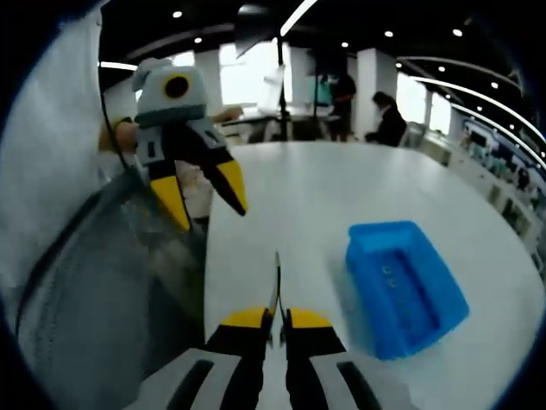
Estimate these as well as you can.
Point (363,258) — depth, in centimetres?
Depth: 18 cm.
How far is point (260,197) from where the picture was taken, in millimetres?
The depth is 376 mm.
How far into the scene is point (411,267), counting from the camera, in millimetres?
204 mm, roughly.
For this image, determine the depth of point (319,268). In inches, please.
That's 9 in.
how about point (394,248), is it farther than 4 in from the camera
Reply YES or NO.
YES
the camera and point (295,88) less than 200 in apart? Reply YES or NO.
YES
